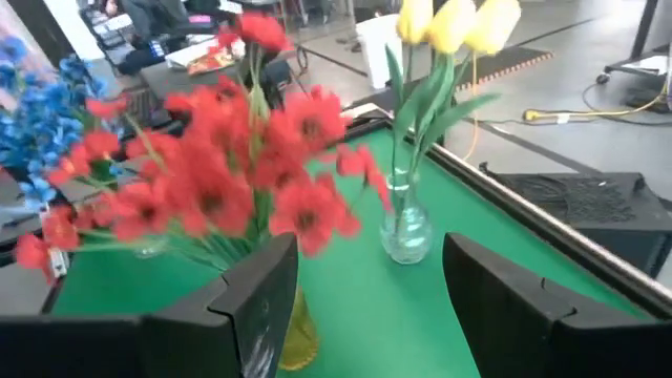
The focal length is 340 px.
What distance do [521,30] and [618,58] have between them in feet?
4.29

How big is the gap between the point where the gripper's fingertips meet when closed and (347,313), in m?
0.36

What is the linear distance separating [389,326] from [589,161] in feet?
6.89

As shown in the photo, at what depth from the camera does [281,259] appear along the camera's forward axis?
0.275ft

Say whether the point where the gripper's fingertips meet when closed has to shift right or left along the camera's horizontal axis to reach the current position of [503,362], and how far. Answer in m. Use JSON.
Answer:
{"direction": "right", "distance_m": 0.025}

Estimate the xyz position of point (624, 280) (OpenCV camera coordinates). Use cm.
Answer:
(33.3, 10.5, 39.5)

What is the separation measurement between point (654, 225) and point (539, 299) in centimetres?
103.1

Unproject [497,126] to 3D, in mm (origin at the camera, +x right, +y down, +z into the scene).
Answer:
(1133, -468, 2451)

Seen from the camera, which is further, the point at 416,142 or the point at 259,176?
the point at 416,142

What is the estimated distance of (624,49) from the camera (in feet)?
10.36

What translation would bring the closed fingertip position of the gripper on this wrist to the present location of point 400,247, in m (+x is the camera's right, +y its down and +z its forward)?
(0.073, 0.060, 0.368)

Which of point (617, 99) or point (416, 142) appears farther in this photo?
point (617, 99)

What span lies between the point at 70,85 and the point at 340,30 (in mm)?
5320

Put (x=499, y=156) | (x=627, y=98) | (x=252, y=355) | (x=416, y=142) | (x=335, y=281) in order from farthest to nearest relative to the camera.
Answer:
(x=627, y=98)
(x=499, y=156)
(x=335, y=281)
(x=416, y=142)
(x=252, y=355)

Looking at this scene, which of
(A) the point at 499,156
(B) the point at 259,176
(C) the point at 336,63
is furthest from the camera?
(C) the point at 336,63

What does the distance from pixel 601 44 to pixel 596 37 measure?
22.3cm

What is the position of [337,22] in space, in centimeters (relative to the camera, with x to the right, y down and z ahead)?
(-4.8, -256.6, 514.8)

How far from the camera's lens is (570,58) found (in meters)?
3.22

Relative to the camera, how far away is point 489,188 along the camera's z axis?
0.57 meters

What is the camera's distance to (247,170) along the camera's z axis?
208 millimetres

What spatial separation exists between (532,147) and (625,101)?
0.92 meters

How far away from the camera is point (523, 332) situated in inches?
2.60

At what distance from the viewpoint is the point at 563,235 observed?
0.46 metres

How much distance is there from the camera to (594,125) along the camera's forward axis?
2.24m

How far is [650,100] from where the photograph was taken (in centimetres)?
234.8

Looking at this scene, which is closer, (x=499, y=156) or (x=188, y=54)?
(x=188, y=54)

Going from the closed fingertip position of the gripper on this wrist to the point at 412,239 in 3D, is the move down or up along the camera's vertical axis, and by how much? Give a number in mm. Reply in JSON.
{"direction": "down", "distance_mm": 48}
